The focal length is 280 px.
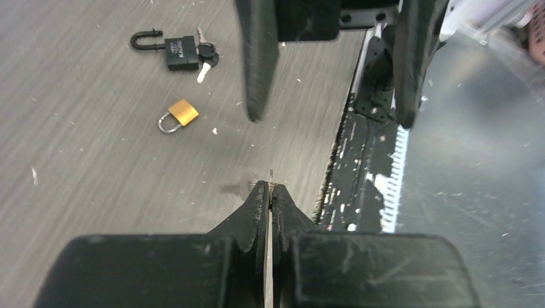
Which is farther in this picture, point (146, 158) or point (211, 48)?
point (211, 48)

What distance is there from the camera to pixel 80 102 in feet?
1.32

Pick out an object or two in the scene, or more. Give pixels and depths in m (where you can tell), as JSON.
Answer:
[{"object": "thin metal blade", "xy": [270, 178]}, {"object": "black padlock", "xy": [172, 51], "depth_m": 0.440}, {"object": "key", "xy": [207, 61], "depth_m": 0.470}, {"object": "brass padlock", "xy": [179, 115], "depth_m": 0.417}]

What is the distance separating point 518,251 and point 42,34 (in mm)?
878

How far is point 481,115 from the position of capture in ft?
1.94

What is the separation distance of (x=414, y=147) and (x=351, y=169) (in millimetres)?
144

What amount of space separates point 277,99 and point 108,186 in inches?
11.50

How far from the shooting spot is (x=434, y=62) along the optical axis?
611 millimetres

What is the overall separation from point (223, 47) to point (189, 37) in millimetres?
64

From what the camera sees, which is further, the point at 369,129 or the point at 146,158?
the point at 369,129

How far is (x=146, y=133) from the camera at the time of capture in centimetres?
41.0

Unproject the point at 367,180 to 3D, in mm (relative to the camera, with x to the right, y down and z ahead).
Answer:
(161, 42, 470)

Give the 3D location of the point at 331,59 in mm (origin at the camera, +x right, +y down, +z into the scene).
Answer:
(117, -190, 546)

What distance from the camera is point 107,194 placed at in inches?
14.56

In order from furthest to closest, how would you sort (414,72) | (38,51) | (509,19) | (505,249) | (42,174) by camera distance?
(509,19), (505,249), (38,51), (42,174), (414,72)

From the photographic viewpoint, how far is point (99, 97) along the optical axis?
41.1cm

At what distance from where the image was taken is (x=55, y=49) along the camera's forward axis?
1.374 feet

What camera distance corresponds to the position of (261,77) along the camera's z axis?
127 mm
